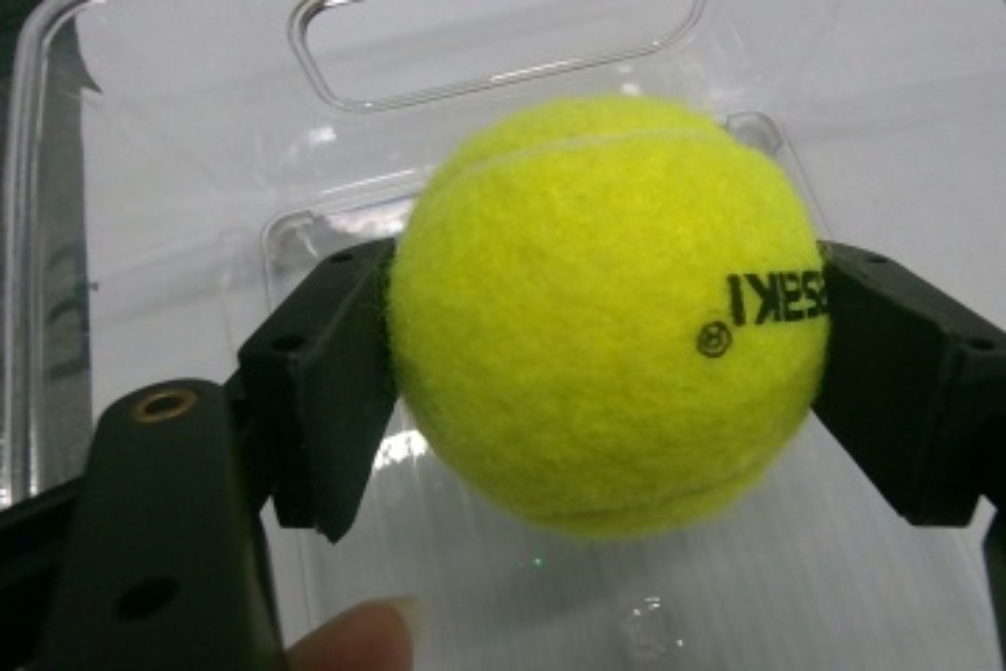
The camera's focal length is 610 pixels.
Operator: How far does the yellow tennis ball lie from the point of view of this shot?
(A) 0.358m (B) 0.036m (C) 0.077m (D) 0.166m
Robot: (C) 0.077m
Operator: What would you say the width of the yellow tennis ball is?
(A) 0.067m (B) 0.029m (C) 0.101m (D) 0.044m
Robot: (A) 0.067m
